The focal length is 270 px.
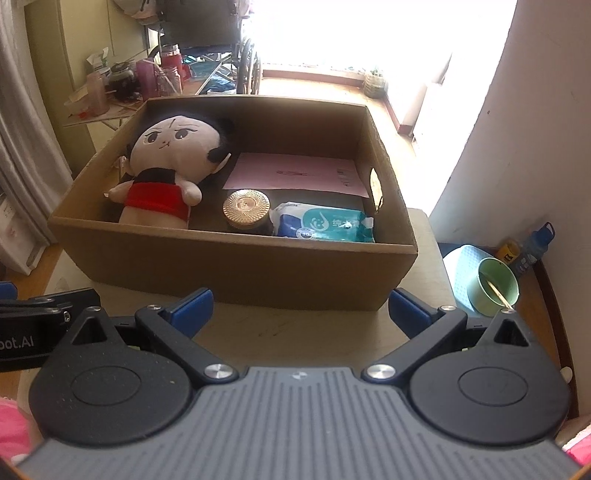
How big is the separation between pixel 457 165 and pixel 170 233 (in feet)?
3.04

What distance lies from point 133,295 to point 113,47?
1.44 m

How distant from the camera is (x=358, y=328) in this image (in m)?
0.28

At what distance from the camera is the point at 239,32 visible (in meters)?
1.04

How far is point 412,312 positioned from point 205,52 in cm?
152.6

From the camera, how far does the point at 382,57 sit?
2033 mm

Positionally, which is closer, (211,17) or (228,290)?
(228,290)

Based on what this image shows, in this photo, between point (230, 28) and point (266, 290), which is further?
point (230, 28)

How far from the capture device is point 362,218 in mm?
344

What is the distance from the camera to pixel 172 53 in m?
0.75

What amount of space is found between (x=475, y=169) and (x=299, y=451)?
1.05 meters

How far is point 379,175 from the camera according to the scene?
1.141 feet

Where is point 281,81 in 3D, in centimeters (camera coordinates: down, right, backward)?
(-133.6, -16.6, -222.6)

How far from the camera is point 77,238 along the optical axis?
0.698ft

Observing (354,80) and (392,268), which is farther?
(354,80)

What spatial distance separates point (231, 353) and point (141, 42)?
171.2 cm

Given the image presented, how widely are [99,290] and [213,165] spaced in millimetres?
229

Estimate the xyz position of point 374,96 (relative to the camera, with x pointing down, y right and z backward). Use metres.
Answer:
(-1.205, 0.680, -2.225)

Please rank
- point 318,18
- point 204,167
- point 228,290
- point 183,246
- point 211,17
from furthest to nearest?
1. point 318,18
2. point 211,17
3. point 204,167
4. point 228,290
5. point 183,246

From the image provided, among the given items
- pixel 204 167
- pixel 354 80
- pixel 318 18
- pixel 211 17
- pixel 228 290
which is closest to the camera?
pixel 228 290

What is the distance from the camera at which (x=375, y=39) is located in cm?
191.3

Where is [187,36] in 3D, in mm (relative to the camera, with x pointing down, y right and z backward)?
(-966, -562, -1039)

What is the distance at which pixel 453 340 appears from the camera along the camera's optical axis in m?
0.07
